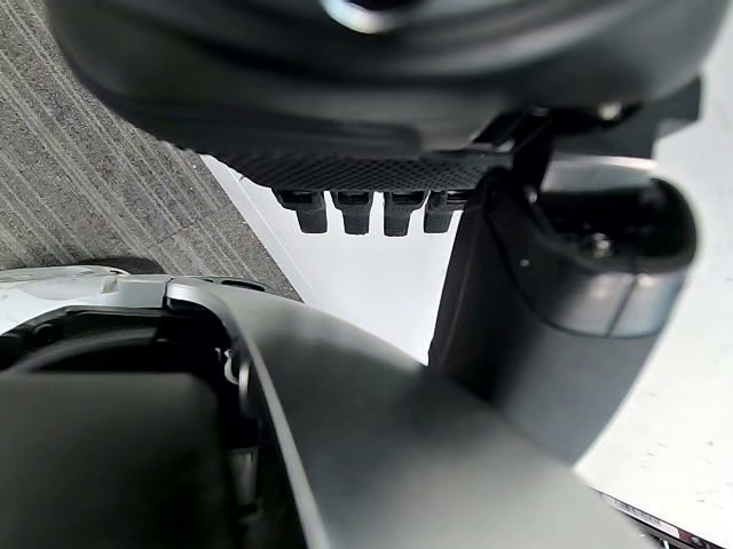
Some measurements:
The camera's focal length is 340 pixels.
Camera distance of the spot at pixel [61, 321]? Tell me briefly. The spot at pixel [61, 321] sits about 10.0 centimetres away.
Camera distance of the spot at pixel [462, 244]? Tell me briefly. 6.6 centimetres from the camera.
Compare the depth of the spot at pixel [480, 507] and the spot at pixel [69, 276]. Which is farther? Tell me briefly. The spot at pixel [69, 276] is the farther one.
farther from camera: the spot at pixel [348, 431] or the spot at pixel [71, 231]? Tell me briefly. The spot at pixel [71, 231].
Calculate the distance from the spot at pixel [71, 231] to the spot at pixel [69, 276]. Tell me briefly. 9.1 centimetres or so.
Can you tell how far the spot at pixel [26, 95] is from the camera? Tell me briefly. 44.4 centimetres from the camera.
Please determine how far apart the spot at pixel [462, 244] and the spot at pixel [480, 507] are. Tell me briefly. About 4.4 centimetres apart.
